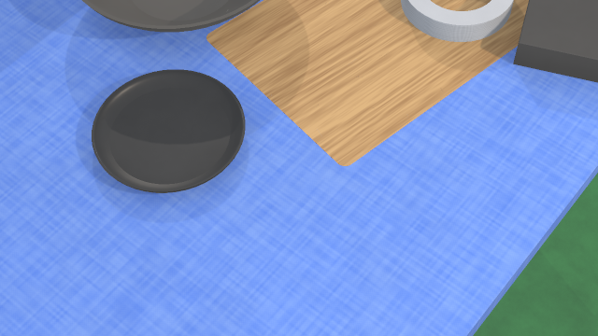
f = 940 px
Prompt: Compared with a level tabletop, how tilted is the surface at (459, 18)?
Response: 0°.

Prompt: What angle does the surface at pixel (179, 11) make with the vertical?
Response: 90°.

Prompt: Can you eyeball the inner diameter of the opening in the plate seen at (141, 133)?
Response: 14 centimetres.

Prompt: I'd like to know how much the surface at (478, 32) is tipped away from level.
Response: 90°.

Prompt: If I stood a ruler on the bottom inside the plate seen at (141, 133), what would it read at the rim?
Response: 1 centimetre.

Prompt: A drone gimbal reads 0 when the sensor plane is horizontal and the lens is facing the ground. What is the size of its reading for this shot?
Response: 35°.

